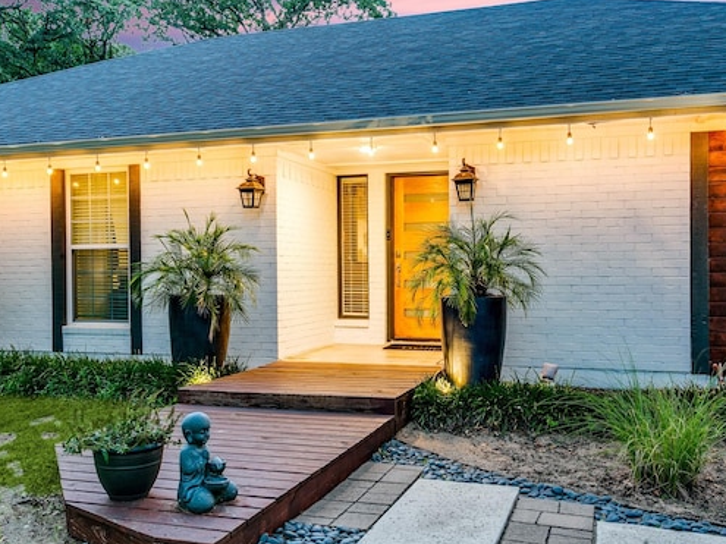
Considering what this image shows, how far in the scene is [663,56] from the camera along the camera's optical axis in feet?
20.9

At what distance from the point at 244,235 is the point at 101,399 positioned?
80.7 inches

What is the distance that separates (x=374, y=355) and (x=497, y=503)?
375 centimetres

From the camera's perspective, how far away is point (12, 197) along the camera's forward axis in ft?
26.3

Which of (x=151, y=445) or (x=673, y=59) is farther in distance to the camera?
(x=673, y=59)

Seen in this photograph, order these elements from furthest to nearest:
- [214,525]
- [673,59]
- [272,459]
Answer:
[673,59] > [272,459] > [214,525]

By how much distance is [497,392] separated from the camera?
17.1 ft

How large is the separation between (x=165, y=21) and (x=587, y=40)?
18795 millimetres

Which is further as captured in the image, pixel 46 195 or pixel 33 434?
pixel 46 195

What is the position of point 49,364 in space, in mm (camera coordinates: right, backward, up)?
(-3097, -6904, -913)

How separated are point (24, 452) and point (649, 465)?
3.95 m

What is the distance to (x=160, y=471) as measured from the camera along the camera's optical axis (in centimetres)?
377

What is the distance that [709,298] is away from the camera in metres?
5.88

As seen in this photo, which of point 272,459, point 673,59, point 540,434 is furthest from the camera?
point 673,59

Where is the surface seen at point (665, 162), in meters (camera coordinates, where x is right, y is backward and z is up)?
(2.60, -5.95, 0.94)

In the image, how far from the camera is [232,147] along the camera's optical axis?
275 inches

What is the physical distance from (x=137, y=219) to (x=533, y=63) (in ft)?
14.4

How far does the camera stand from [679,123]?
5.89 m

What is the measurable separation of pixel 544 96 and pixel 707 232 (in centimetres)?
181

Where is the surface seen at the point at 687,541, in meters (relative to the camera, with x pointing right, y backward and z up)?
(1.47, -3.13, -1.22)

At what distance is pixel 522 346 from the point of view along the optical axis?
6398 millimetres

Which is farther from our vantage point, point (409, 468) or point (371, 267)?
point (371, 267)

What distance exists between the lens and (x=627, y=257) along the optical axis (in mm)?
6079
